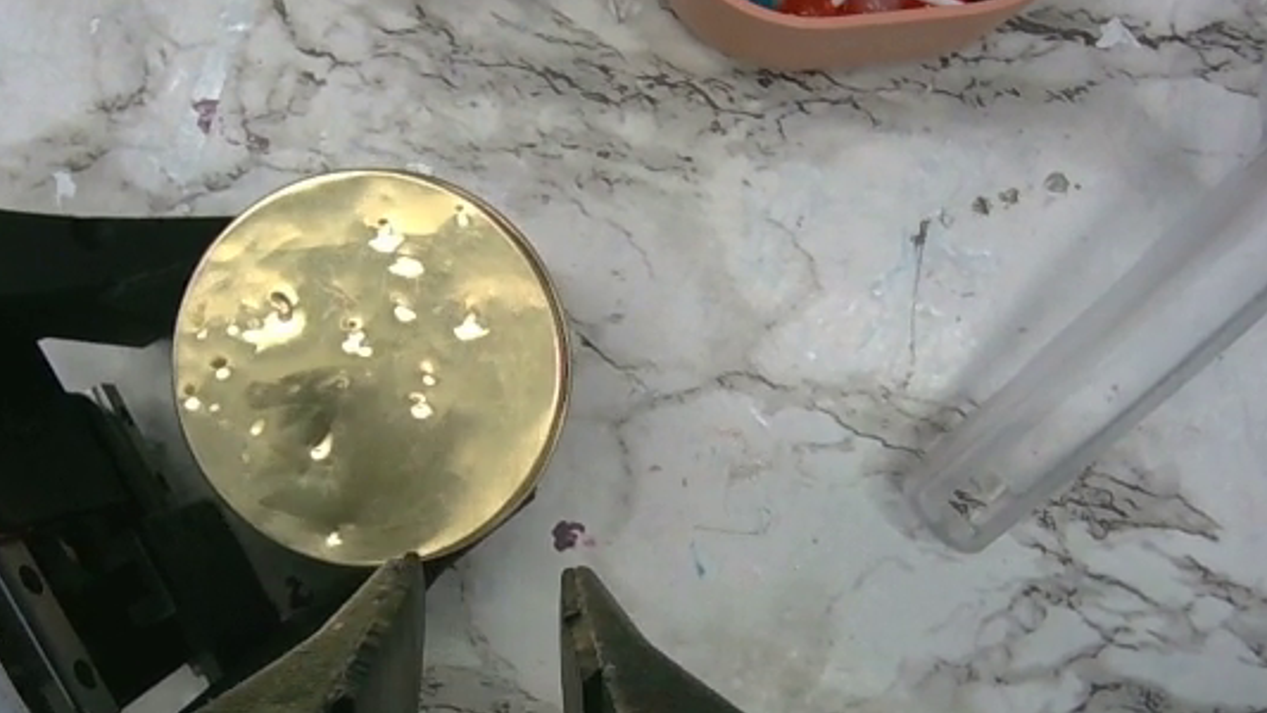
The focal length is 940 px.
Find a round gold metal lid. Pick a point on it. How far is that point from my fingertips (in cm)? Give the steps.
Where the fingertips would meet: at (491, 590), depth ≈ 14.9 cm
Round gold metal lid: at (369, 348), depth ≈ 18.9 cm
Ahead = object depth - fingertip depth = 18.9 - 14.9 = 4.0 cm
Right of the fingertips ≈ -2.6 cm
Down from the fingertips ≈ -4.4 cm
Distance = √(ahead² + right² + down²) = √(4.0² + (-2.6)² + (-4.4)²) = 6.5 cm
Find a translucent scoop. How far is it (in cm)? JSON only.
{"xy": [1204, 284], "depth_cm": 23.7}
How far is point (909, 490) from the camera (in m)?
0.250
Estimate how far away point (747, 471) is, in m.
0.253
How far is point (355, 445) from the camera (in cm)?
19.1
